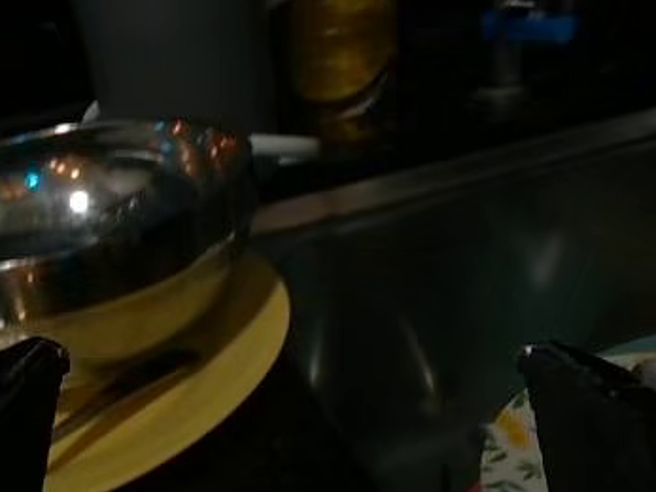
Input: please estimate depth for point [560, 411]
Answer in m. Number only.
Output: 0.100
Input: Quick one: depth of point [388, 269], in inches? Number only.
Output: 20.3
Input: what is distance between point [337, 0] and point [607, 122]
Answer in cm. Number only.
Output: 20.5
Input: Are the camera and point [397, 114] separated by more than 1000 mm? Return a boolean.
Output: False
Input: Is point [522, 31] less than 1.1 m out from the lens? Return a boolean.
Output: True
